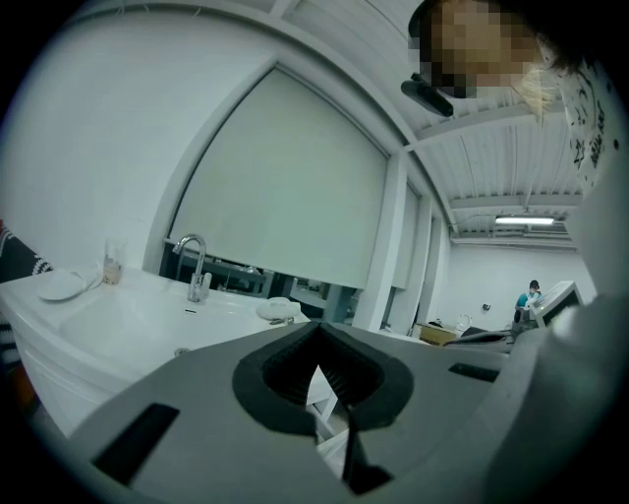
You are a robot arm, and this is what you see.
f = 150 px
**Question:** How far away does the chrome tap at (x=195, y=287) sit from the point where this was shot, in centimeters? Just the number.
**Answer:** 45.8

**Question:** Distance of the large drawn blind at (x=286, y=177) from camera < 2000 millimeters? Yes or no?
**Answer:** Yes.

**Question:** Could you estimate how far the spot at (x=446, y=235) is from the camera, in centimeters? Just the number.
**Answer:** 275.2

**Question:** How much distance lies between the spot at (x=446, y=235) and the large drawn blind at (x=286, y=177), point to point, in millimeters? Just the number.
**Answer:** 3692

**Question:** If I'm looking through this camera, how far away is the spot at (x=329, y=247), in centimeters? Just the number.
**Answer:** 112.7

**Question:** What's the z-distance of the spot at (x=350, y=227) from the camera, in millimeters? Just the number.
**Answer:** 1238

